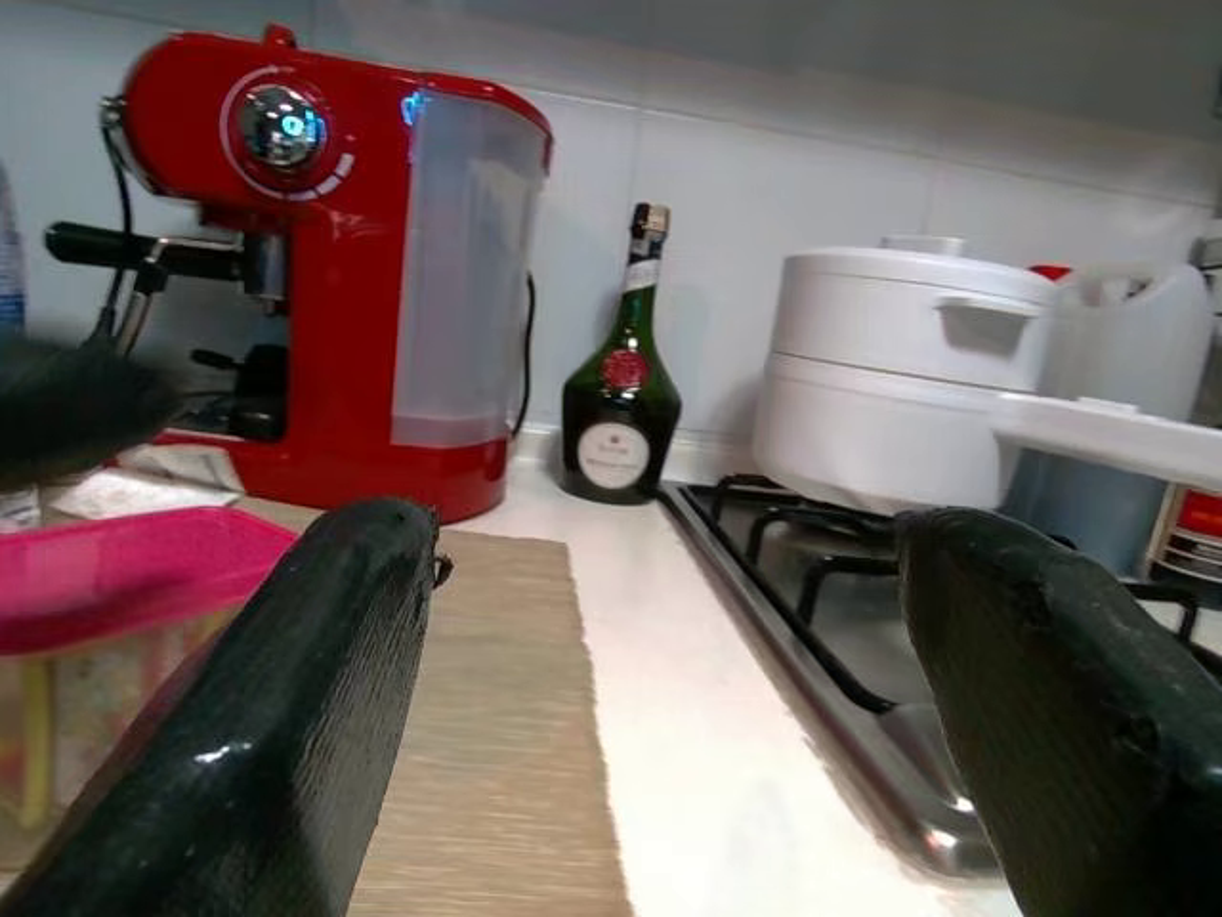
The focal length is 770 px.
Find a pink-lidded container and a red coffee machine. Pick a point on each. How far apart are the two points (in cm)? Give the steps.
Pink-lidded container: at (107, 600), depth ~ 19.8 cm
Red coffee machine: at (375, 190), depth ~ 45.8 cm
Difference in the image plane ~ 19.4 cm
Depth difference = 45.8 - 19.8 = 26.0 cm
Straight-line distance = sqrt(difference in the image plane**2 + depth difference**2) = sqrt(19.4**2 + 26.0**2) = 32.4 cm
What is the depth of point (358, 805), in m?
0.071
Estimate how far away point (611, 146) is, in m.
0.675
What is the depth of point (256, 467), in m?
0.478
